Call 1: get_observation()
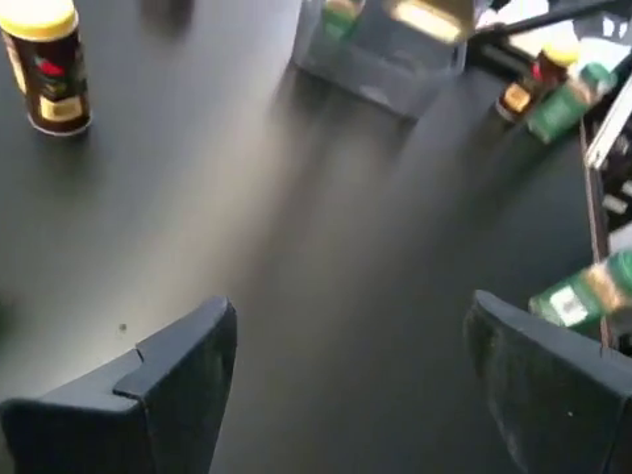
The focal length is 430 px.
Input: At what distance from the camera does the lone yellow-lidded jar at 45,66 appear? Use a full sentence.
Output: From the viewpoint of this photo, the lone yellow-lidded jar at 45,66 is 13 inches away.
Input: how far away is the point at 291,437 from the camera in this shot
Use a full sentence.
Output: The z-distance from the camera to the point at 291,437 is 13 inches.
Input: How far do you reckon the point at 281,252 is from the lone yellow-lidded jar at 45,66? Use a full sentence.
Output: The point at 281,252 and the lone yellow-lidded jar at 45,66 sit about 10 inches from each other.
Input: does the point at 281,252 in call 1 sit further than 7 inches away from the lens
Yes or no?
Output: yes
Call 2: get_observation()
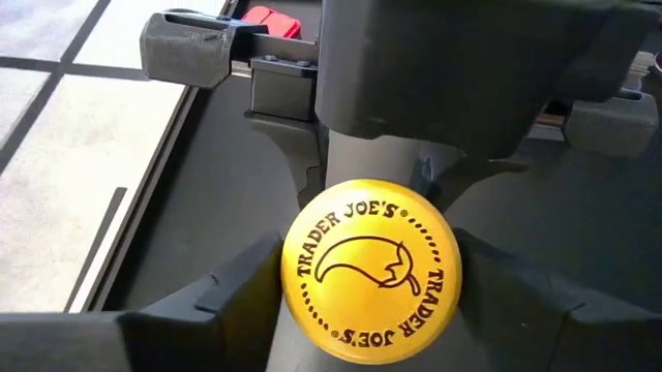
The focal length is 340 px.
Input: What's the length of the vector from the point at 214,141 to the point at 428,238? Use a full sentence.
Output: From the point at 214,141 to the point at 428,238 it is 14 inches.
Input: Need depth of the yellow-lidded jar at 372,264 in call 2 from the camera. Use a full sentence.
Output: The yellow-lidded jar at 372,264 in call 2 lies at roughly 3 inches from the camera.
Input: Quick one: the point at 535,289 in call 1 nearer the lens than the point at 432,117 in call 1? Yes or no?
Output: yes
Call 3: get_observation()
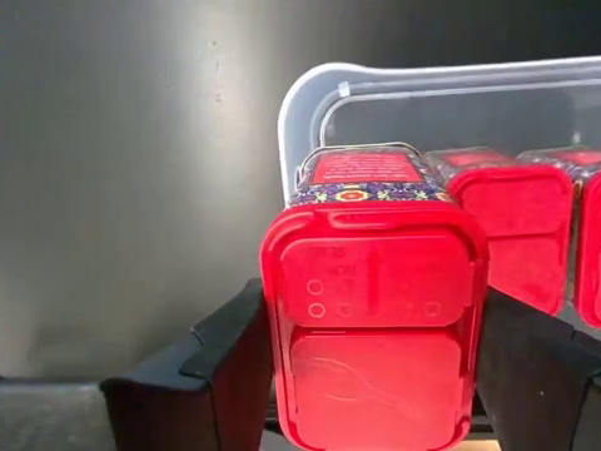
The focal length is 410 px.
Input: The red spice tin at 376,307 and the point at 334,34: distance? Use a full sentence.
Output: The red spice tin at 376,307 and the point at 334,34 are 7 inches apart.
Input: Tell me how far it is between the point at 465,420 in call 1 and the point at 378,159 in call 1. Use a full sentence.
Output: The segment joining the point at 465,420 in call 1 and the point at 378,159 in call 1 has a length of 13 inches.
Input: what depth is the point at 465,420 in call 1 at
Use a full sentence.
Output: The camera sees the point at 465,420 in call 1 at a depth of 15 inches.
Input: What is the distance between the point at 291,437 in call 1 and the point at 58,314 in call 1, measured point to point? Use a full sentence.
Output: A string stretched from the point at 291,437 in call 1 to the point at 58,314 in call 1 would measure 8 inches.
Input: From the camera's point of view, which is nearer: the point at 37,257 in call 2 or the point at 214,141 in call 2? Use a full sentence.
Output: Depth-wise, of the point at 37,257 in call 2 and the point at 214,141 in call 2, the nearer is the point at 214,141 in call 2.
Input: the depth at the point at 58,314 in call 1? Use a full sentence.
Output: The z-distance from the camera to the point at 58,314 in call 1 is 13 inches.
